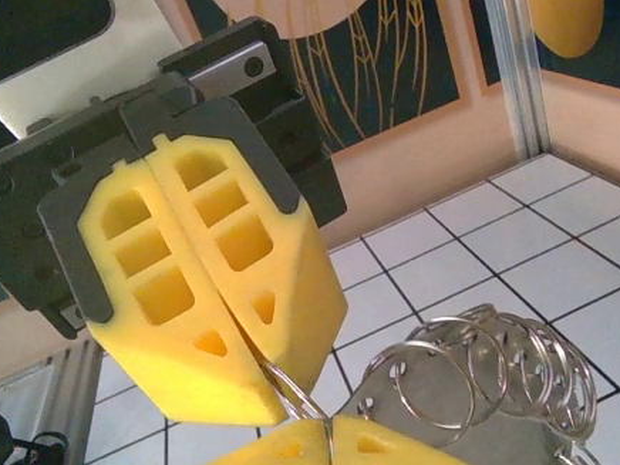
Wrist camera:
> Between the point at (x=206, y=118) and the point at (x=487, y=155), which is further from where the shot was taken? Use a full sentence.
Of the point at (x=487, y=155) and the point at (x=206, y=118), the more distant from the viewpoint is the point at (x=487, y=155).
> What distance separates the point at (x=44, y=154) from the camera? Use a full sentence.
The point at (x=44, y=154) has a depth from the camera of 5.5 inches.
> Tell me the distance from the viewpoint to the point at (x=128, y=155). Use a full sentence.
Relative to the camera, the point at (x=128, y=155) sits at a depth of 5.2 inches.
